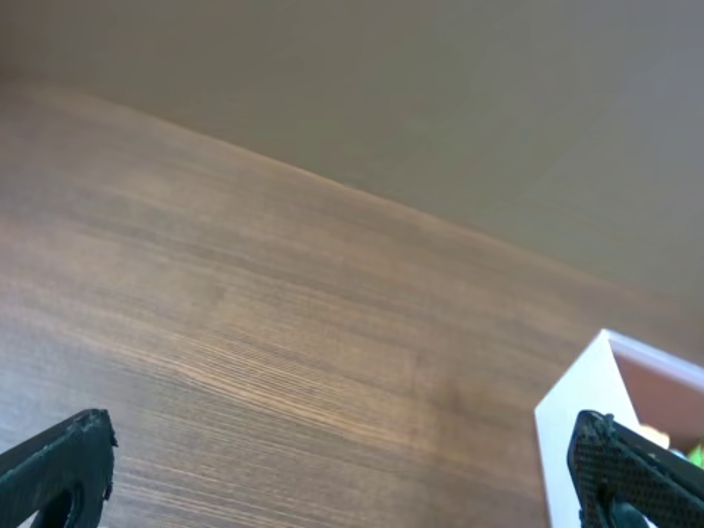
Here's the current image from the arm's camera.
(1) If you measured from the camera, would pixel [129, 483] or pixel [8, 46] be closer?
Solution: Pixel [129, 483]
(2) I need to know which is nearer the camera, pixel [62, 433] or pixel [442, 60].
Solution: Pixel [62, 433]
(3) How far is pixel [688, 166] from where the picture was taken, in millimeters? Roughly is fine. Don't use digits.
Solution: Five hundred sixty-six millimetres
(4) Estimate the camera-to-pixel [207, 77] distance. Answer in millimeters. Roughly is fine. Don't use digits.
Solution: Five hundred sixty-six millimetres
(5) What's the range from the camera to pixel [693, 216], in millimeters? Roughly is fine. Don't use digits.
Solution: Five hundred ninety-eight millimetres
